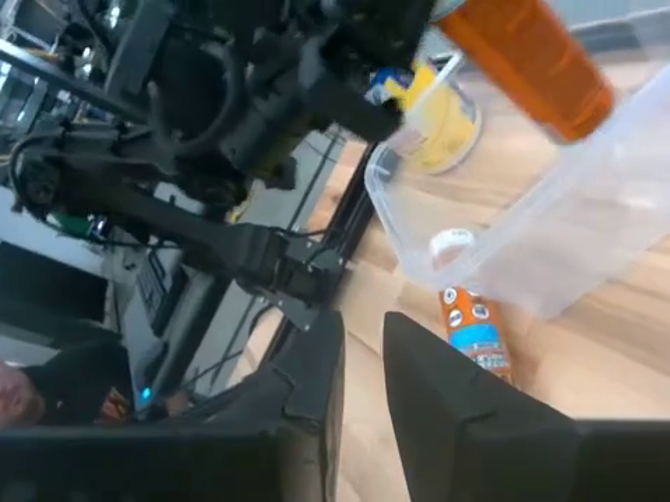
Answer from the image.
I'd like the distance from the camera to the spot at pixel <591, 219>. 30.7 cm.
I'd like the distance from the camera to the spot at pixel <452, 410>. 6.4 cm.
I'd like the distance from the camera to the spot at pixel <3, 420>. 97.1 cm.
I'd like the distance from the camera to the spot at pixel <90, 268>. 515.5 cm.
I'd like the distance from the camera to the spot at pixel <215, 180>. 35.1 cm.
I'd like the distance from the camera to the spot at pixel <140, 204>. 53.1 cm.
